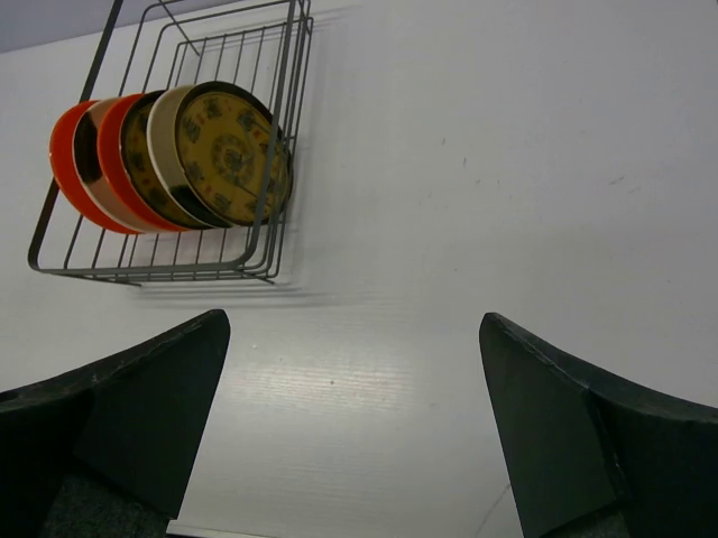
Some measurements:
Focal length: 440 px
- Checking: how far is the spot at pixel [515, 27] from the spot at pixel [162, 326] (cm)?
= 53.4
- Where along the depth axis is the spot at pixel [162, 326], counting from the camera (cm)?
= 49.3
- What distance separates the spot at pixel [114, 278] from the camera (cm)?
= 48.6
- Estimate how far from the lens the spot at pixel [515, 27] is. (Unit: cm)
= 51.1
